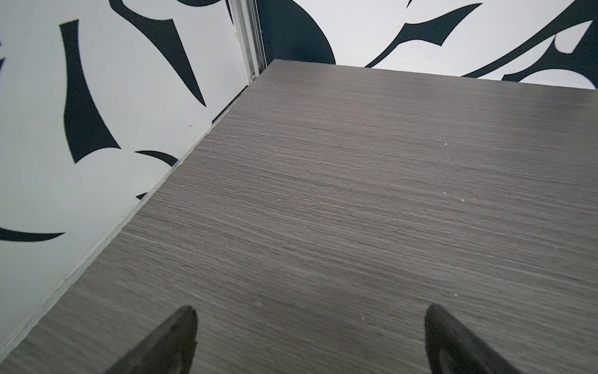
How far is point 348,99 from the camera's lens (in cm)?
33.7

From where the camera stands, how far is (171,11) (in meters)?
0.300

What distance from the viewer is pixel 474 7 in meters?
0.329

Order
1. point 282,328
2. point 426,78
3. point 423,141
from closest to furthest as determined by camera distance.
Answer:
1. point 282,328
2. point 423,141
3. point 426,78

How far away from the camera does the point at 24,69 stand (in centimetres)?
18.6

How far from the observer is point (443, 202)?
20.7cm

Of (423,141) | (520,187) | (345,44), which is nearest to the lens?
(520,187)

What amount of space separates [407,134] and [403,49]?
0.188 metres

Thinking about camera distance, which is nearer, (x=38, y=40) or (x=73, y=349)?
(x=73, y=349)

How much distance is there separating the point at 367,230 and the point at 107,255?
21.6cm

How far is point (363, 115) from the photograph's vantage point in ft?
1.011

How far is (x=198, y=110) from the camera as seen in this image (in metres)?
0.368

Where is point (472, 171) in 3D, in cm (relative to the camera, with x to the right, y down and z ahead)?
(17.0, -1.4, 22.9)

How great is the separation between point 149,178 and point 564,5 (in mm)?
571

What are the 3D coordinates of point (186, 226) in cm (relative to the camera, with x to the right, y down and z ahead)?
(-9.9, 3.3, 21.0)

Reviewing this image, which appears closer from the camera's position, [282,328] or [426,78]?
[282,328]

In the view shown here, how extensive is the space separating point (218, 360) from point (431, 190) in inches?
8.24

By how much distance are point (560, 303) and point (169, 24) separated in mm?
446

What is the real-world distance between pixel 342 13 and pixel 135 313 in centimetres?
44.3

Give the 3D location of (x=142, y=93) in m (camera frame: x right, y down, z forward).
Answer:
(-0.184, -0.103, 0.281)

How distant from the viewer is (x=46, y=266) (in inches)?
8.57

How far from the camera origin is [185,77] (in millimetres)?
334

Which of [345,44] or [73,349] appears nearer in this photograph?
[73,349]
